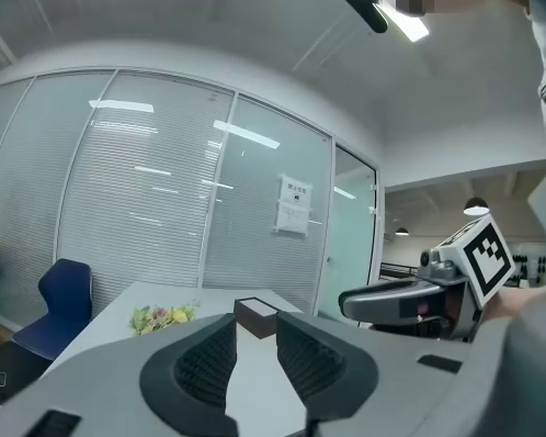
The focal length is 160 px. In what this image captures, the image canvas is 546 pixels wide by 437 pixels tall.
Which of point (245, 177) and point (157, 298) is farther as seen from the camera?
point (245, 177)

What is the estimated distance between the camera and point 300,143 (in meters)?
1.56

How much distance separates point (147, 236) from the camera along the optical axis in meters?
0.89

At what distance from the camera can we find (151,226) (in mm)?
913

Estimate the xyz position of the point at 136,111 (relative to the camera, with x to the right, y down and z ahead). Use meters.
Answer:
(-0.987, -0.837, 0.898)

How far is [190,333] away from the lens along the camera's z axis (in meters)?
0.07

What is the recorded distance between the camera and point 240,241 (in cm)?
119.9

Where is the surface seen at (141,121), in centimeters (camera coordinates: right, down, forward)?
(-93.0, -74.2, 91.8)

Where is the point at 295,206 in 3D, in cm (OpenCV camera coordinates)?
(19.5, -10.1, 143.9)

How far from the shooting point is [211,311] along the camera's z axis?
2.289 feet

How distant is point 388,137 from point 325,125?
1.41 m

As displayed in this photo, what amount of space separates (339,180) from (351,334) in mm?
1972

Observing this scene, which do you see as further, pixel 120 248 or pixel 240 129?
pixel 240 129

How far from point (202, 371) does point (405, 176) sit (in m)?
2.80

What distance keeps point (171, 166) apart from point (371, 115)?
297.5cm

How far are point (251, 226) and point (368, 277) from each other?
1757 mm

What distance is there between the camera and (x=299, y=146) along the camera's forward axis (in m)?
1.55

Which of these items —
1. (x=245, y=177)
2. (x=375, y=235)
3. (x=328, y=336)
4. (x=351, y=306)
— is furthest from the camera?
(x=375, y=235)

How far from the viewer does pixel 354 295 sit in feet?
0.52

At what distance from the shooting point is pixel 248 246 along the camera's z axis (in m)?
1.22

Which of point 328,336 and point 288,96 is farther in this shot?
point 288,96

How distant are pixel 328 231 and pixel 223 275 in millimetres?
1054

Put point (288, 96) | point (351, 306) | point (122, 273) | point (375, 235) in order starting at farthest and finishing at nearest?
point (375, 235) > point (288, 96) > point (122, 273) > point (351, 306)
